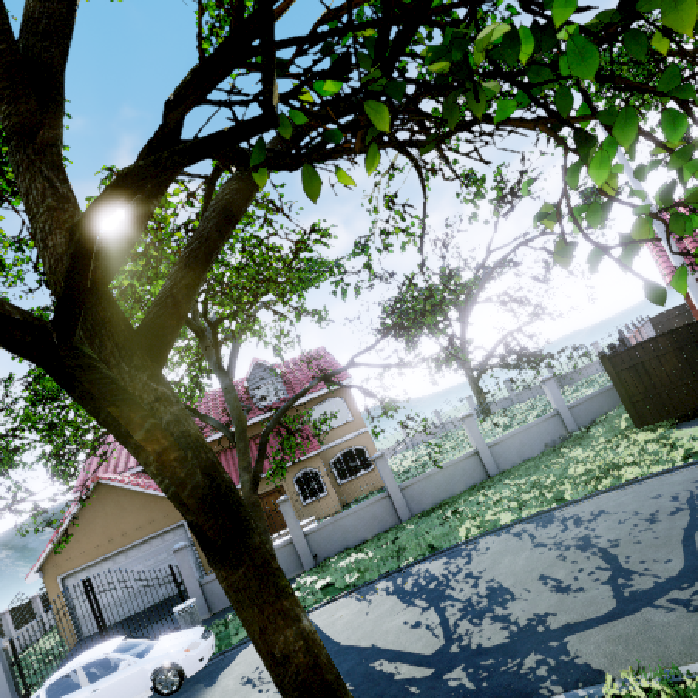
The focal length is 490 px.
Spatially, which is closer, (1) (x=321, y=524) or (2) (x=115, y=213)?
(2) (x=115, y=213)

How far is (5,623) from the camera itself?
87.5 ft

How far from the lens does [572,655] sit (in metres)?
6.02

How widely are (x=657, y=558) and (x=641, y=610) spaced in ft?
4.71

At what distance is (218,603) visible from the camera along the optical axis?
1619cm

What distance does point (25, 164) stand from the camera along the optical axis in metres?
3.71

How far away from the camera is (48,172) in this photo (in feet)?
12.4

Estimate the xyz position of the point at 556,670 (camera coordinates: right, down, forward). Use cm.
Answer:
(253, 392, 587)

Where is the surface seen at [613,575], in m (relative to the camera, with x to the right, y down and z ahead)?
(4.09, 3.49, 7.45)

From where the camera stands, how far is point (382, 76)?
1.61m

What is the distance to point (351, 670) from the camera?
8.20 metres

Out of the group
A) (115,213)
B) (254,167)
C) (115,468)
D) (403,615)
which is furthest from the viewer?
(115,468)

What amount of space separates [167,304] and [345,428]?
81.0 ft

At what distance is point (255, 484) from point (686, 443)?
1156 cm

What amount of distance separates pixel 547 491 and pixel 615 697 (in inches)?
335

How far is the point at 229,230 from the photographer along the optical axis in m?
4.39

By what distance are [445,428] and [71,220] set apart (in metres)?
43.7

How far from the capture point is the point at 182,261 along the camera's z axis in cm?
407

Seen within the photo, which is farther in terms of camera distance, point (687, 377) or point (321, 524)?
point (321, 524)

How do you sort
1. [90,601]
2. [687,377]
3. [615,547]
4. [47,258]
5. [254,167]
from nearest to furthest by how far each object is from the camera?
[254,167]
[47,258]
[615,547]
[687,377]
[90,601]

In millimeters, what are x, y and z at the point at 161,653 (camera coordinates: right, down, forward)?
(-4231, 6899, 11144)

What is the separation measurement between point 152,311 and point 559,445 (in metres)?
17.5

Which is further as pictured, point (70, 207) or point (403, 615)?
point (403, 615)
